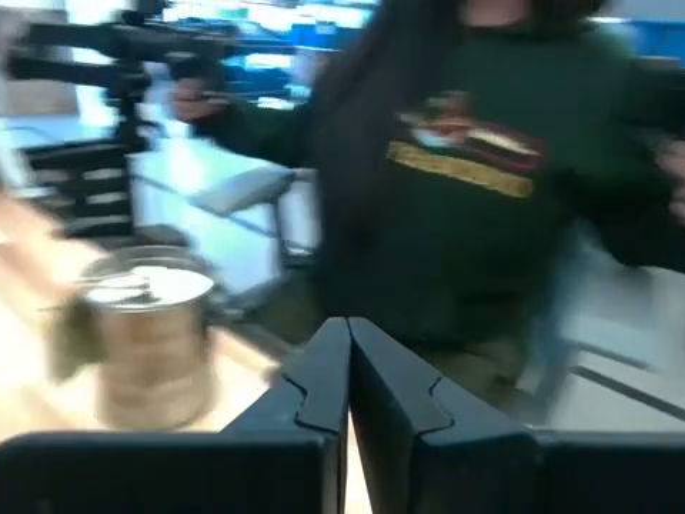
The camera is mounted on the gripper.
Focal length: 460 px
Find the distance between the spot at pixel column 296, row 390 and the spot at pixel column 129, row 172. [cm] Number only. 97.5
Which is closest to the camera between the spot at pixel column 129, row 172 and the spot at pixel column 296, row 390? spot at pixel column 296, row 390
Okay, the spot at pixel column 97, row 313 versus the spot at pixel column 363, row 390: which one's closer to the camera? spot at pixel column 363, row 390
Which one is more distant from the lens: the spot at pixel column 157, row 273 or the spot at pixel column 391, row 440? spot at pixel column 157, row 273
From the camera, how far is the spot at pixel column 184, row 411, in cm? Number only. 30.1
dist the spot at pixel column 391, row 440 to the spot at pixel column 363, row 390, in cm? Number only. 1.6
